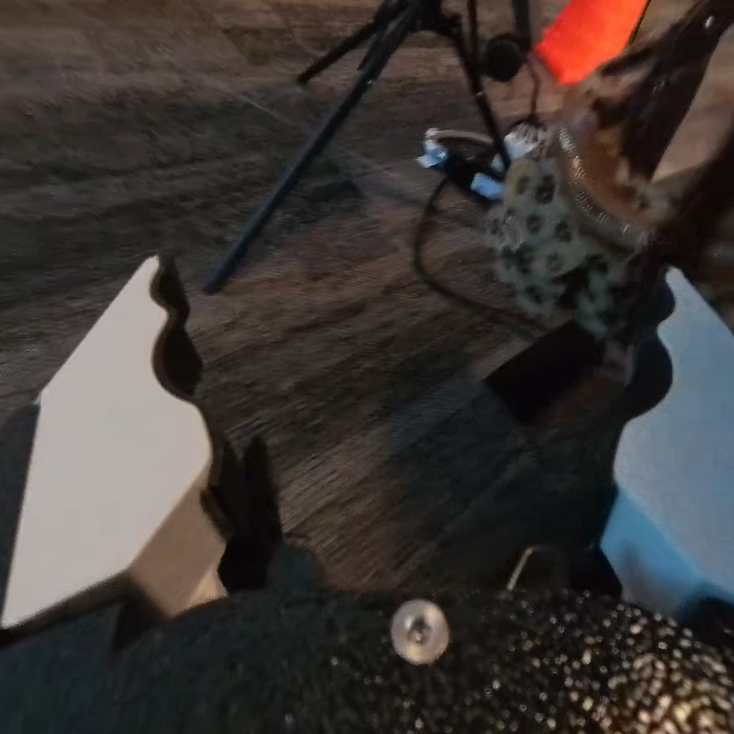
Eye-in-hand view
Which is further into the scene, the spot at <431, 49> or the spot at <693, 276>?
a: the spot at <431, 49> b: the spot at <693, 276>
a
How far from the camera would you say the spot at <70, 427> is?
a: 0.084m b: 0.172m
a
Need to know if the spot at <96, 289> is further from the camera than the spot at <527, 250>.
a: No b: Yes
b
